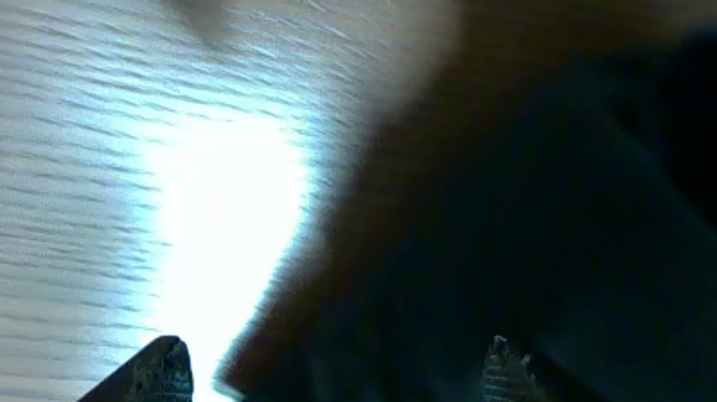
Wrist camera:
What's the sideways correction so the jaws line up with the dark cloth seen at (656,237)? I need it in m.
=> 0.073 meters right
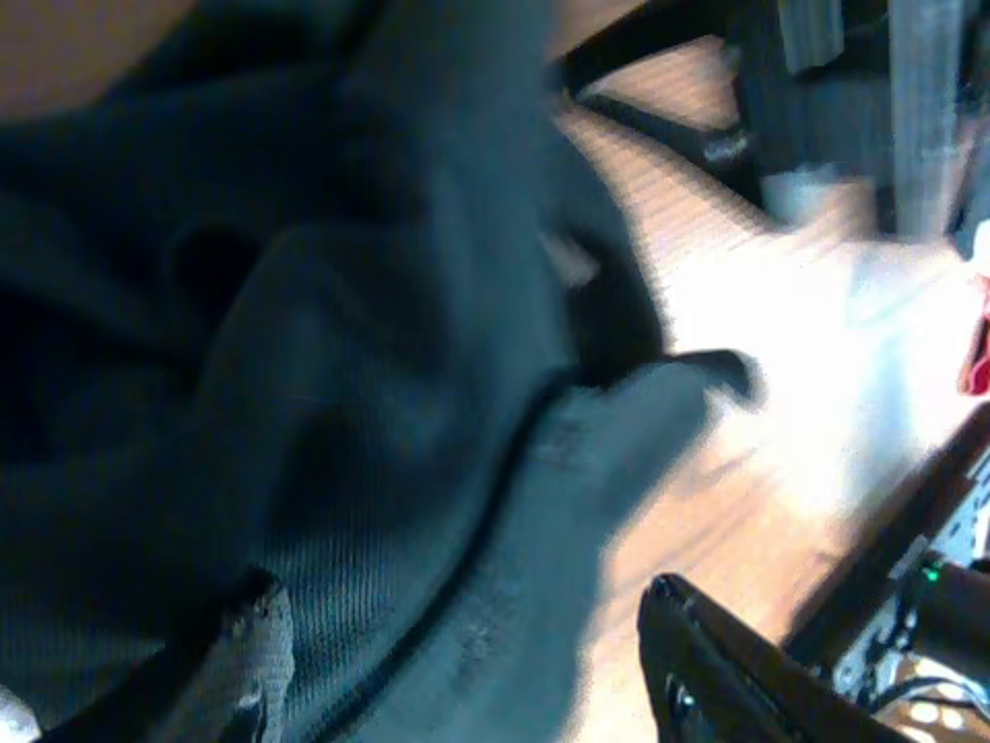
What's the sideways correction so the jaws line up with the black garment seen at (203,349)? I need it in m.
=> 0.061 meters left
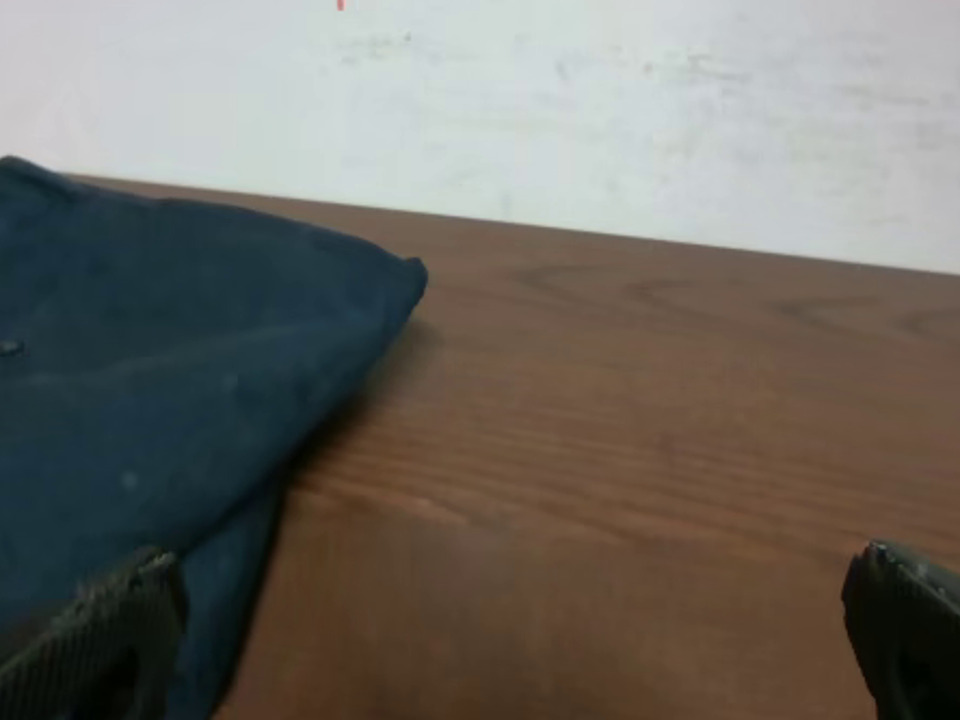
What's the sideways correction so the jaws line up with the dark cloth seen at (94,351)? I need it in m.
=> 0.182 meters left
